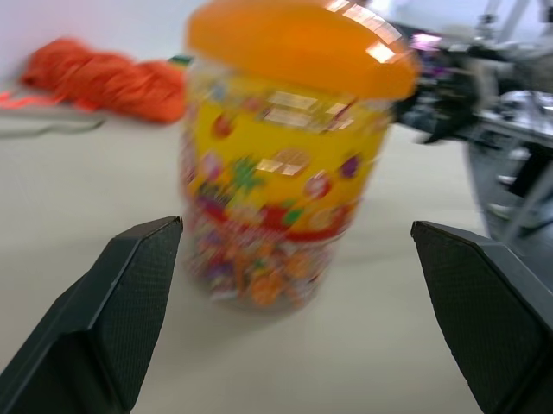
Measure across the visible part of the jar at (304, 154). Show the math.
Actual span ≈ 12.6 cm
Edge pixels: (182, 147), (375, 159)
Apparent span = √((375 - 182)² + (159 - 147)²) = 193 px
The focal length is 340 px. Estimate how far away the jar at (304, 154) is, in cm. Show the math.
Distance from the camera = focal length · actual span / apparent span = 340 · 12.6 / 193 = 22.2 cm
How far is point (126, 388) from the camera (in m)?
0.06
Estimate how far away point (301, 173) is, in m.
0.20
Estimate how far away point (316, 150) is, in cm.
18.9
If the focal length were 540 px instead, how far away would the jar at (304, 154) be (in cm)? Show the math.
Distance from the camera = focal length · actual span / apparent span = 540 · 12.6 / 193 = 35.3 cm
